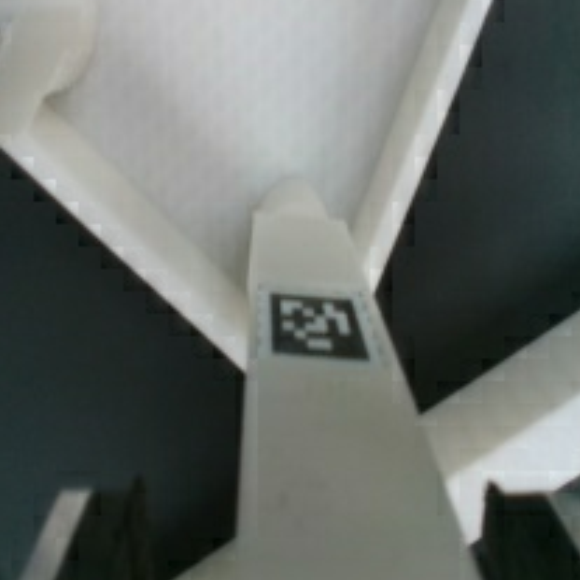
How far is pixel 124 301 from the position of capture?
186mm

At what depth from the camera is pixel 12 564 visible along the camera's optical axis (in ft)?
0.682

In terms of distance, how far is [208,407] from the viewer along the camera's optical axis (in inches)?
7.77

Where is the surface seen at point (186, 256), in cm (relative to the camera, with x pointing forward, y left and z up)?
(17.4, 4.1, 0.7)

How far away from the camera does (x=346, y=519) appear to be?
61 millimetres

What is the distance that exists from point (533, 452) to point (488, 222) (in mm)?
54

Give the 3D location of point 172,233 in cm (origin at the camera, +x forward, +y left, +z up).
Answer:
(17.6, 4.7, 1.3)

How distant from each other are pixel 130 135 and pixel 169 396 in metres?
0.065

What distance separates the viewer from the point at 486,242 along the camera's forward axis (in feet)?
0.620

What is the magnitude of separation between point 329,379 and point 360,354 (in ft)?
0.034

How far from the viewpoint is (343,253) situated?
5.19 inches

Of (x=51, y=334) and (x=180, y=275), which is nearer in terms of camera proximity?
(x=180, y=275)

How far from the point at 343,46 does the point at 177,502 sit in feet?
0.443

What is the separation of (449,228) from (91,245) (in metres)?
0.149

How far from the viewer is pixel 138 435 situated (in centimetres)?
19.8

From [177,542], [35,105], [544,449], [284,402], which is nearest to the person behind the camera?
[284,402]

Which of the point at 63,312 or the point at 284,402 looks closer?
the point at 284,402

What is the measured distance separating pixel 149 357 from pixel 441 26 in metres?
0.139

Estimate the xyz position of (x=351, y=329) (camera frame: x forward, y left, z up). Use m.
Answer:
(0.099, -0.014, -0.005)

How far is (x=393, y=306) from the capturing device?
193 millimetres

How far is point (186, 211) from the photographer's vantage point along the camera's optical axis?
0.179 meters

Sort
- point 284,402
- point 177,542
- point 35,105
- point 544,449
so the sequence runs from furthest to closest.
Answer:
point 177,542
point 544,449
point 35,105
point 284,402
